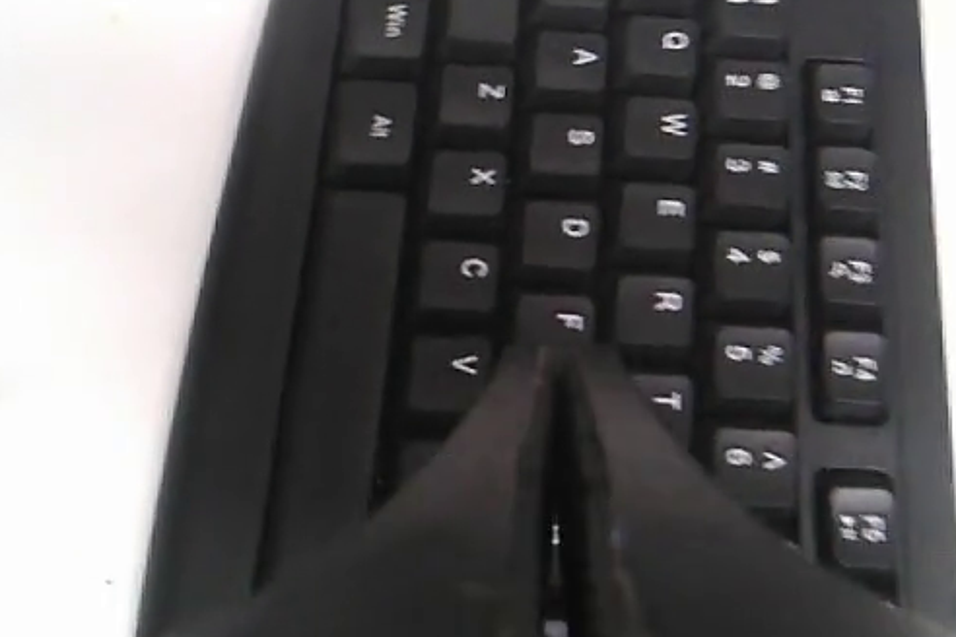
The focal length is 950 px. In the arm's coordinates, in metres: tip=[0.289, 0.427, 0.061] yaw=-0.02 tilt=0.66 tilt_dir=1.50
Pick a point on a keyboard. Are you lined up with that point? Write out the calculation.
Keyboard: pixel (414, 119)
Going straight down, the gripper lands at: (529, 475)
Offset right in the picture ≈ -0.026 m
Offset up in the picture ≈ 0.068 m
Picture right, in the arm's axes = (cos(yaw), sin(yaw)) = (cos(-0.02), sin(-0.02)) = (1.000, -0.020)
Picture up, in the arm's axes = (-sin(yaw), cos(yaw)) = (0.020, 1.000)
Move = offset right × picture right + offset up × picture up = -0.026 × (1.000, -0.020) + 0.068 × (0.020, 1.000) = (-0.025, 0.069) m
New position = tip + move = (0.289, 0.427) + (-0.025, 0.069) = (0.264, 0.496) m
Distance to move = √((-0.025)² + 0.069²) = 0.073 m
Lined up (within 0.02 m)? 0.073 ≥ 0.02, so no
